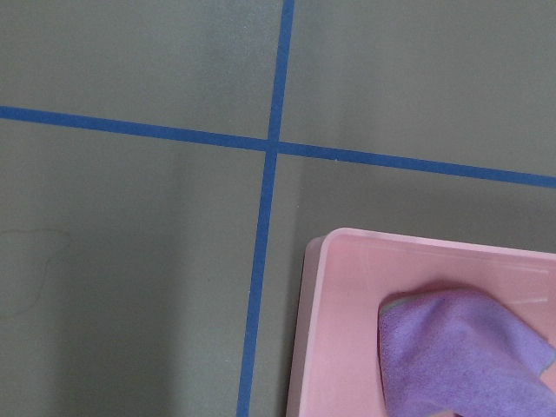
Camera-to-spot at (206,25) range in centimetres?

34.2

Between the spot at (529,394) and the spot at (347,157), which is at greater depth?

spot at (347,157)

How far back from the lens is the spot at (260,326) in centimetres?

34.1

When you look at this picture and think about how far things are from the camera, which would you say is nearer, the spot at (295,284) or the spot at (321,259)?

spot at (321,259)

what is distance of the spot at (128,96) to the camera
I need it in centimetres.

33.4

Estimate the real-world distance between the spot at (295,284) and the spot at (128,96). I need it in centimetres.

21.1

